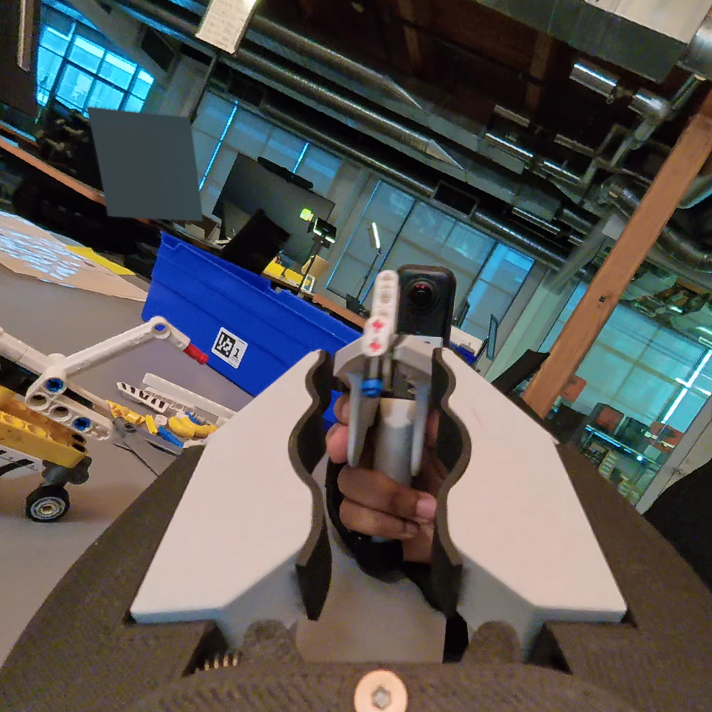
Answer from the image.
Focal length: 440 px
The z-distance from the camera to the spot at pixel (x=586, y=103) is 146.8in.
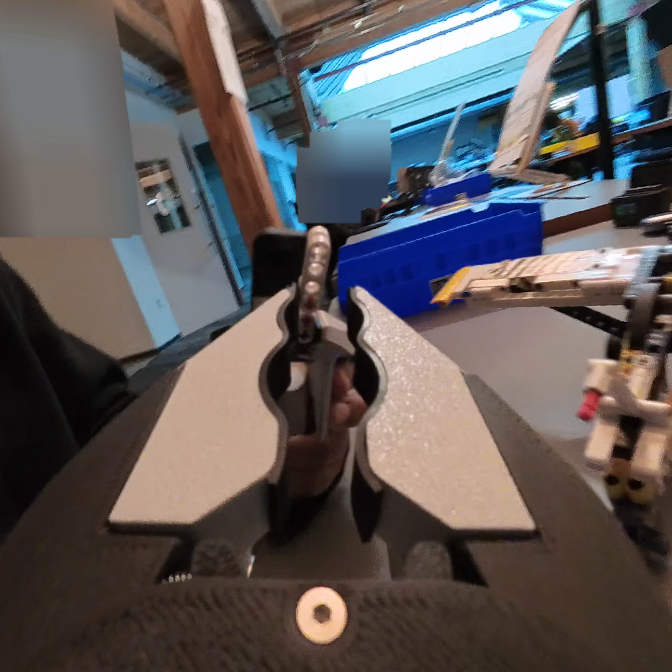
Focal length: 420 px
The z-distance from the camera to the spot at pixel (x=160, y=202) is 182.3in.
